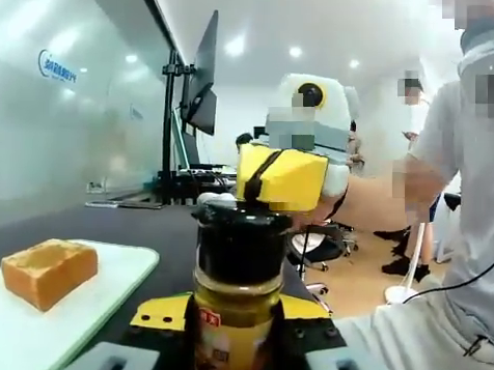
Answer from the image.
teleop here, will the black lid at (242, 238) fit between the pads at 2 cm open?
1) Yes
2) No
2
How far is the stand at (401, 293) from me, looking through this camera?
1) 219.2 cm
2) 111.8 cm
2
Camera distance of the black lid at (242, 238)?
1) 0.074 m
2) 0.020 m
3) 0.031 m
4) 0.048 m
1
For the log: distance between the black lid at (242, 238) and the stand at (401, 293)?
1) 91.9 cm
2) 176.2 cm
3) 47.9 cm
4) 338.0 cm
2
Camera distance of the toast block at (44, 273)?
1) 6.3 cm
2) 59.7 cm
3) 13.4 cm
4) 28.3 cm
3
